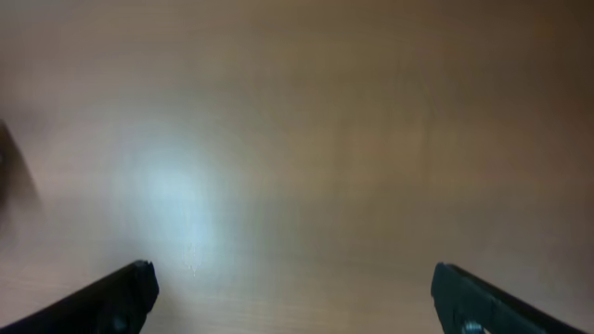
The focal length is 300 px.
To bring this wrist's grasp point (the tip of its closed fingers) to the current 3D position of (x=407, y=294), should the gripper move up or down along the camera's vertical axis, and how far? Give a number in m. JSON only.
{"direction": "down", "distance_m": 0.109}

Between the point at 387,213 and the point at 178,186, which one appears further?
the point at 178,186

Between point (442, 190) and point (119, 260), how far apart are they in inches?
17.80

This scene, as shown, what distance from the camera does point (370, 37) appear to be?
0.455m

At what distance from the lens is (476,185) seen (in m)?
0.354

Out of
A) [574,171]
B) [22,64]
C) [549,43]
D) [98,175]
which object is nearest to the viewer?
[574,171]

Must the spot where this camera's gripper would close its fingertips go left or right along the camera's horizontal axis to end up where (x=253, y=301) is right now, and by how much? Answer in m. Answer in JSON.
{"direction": "left", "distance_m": 0.050}

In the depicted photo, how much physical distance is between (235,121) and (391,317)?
33.7cm

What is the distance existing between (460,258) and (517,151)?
146mm

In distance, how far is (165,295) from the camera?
1.316 ft

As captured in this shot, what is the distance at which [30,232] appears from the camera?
0.490m

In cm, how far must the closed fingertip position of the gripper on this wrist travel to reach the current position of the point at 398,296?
29.1

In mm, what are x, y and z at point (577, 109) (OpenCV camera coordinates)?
(337, -68, 355)

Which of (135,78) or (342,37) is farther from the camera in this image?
(135,78)

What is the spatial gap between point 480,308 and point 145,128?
53.2 centimetres

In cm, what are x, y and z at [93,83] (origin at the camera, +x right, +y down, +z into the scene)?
(-38.5, -15.7, 57.1)

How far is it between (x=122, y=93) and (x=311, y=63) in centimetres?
35.0

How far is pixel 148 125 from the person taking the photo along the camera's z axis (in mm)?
504

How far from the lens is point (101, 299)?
6.9 centimetres

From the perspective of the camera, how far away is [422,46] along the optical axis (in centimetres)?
43.0

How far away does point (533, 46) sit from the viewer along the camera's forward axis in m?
0.391

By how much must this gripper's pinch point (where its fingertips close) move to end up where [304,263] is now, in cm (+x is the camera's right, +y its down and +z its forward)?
(1.3, 8.5, 27.7)

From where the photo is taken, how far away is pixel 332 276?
0.360m

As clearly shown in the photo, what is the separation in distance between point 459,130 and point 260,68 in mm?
307

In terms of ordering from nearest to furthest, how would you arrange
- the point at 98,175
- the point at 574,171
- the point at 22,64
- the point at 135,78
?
the point at 574,171 < the point at 98,175 < the point at 135,78 < the point at 22,64

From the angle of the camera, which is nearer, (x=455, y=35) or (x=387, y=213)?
(x=387, y=213)

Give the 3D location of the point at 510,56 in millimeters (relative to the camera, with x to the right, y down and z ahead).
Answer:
(286, -145, 394)
